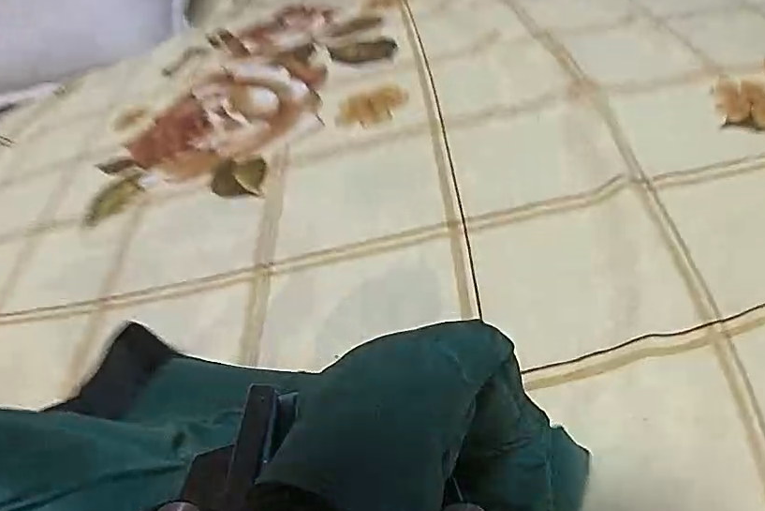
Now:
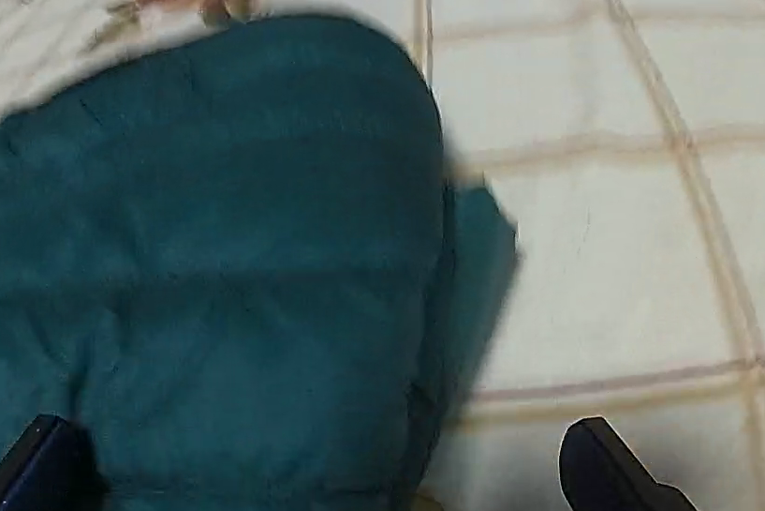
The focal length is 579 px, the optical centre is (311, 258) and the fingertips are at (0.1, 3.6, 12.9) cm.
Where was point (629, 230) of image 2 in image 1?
[680, 425]
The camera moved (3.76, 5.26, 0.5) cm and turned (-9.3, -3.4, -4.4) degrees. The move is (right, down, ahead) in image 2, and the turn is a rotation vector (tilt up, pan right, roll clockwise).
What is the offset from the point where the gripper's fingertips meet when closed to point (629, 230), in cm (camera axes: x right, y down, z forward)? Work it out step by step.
Same point in image 1: (680, 425)
Lens distortion: too large to triangulate
Depth by eye ≈ 17.0 cm
Right of the camera ≈ 10.5 cm
Down from the camera ≈ -0.9 cm
From the fingertips = (right, down, depth) − fingertips = (10.5, -0.9, 17.0) − (0.1, 3.6, 12.9) = (10.4, -4.5, 4.1) cm
Between the fingers? no
